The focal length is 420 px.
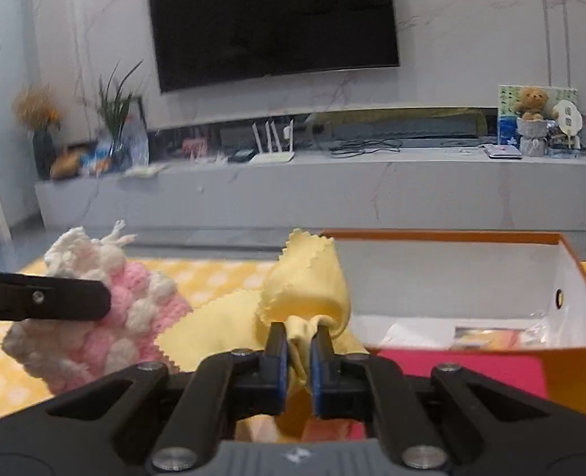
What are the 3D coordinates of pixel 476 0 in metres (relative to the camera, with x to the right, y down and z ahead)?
(0.805, -1.049, 1.540)

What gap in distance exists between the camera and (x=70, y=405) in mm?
72

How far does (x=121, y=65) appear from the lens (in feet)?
7.16

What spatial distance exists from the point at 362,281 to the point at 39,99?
2621mm

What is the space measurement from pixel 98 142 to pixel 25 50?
38.19 inches

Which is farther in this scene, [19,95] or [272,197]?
[19,95]

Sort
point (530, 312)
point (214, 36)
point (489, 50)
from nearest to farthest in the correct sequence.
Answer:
point (530, 312)
point (489, 50)
point (214, 36)

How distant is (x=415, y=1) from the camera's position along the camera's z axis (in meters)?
1.63

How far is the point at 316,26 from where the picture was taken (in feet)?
5.66

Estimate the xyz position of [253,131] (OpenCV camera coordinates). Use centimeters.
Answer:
(-20.0, -53.0, 208.0)

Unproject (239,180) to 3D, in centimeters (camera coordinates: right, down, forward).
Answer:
(-25.2, -26.7, 196.5)

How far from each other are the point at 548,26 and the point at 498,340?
179.4cm

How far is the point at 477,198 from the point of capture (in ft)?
5.47

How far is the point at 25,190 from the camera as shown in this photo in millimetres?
2547

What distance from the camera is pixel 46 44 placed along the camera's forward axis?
7.541 ft

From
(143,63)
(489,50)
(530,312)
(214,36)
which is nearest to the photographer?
(530,312)

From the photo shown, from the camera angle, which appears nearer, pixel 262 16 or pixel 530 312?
pixel 530 312

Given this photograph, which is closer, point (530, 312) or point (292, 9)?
point (530, 312)

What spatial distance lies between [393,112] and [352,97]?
8.01 inches

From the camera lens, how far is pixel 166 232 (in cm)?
215.7

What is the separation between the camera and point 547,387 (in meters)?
0.27

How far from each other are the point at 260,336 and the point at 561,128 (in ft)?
6.26

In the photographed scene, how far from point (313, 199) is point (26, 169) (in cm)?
207.7
